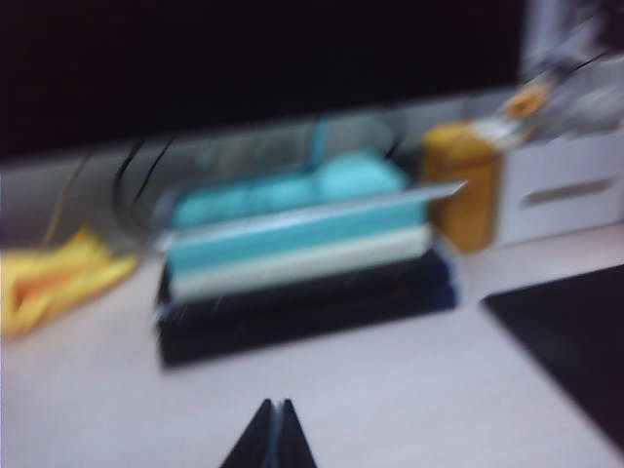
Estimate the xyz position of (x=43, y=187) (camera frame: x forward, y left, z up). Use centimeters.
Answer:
(58.3, 35.8, 5.9)

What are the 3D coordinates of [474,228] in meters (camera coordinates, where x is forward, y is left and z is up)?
(0.532, -0.188, 0.005)

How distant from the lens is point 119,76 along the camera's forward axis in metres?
0.39

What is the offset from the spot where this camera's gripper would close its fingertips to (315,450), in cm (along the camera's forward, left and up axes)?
(22.9, -0.7, -12.2)

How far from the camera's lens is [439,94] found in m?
0.47

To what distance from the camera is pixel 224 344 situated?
0.41 m

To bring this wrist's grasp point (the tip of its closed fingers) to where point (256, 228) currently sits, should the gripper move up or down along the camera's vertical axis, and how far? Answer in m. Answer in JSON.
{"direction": "up", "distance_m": 0.041}

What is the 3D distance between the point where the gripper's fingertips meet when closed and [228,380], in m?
0.32

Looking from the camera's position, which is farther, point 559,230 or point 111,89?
point 559,230

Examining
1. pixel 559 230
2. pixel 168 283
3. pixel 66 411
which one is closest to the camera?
pixel 66 411

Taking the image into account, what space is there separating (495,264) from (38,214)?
0.59 m

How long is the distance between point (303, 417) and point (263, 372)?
0.209 ft

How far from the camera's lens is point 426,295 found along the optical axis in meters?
0.44

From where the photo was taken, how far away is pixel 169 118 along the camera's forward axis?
1.348 feet

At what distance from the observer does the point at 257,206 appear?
0.48 m

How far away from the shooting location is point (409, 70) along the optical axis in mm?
450

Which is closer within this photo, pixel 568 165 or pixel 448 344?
pixel 448 344

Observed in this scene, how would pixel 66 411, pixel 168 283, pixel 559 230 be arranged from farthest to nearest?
1. pixel 559 230
2. pixel 168 283
3. pixel 66 411

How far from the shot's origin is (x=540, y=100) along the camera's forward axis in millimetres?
492

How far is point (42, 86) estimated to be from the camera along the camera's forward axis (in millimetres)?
376

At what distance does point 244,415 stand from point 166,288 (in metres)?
0.16

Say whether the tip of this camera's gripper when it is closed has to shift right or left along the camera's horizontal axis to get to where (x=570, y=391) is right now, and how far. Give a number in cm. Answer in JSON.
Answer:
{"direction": "right", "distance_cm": 20.6}

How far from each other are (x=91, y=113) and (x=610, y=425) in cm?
48.3

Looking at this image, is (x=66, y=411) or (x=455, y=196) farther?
(x=455, y=196)

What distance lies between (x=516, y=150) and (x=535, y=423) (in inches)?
11.55

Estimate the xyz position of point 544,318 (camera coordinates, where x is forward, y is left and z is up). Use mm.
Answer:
(424, -216, -82)

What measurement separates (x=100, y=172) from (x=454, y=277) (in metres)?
0.47
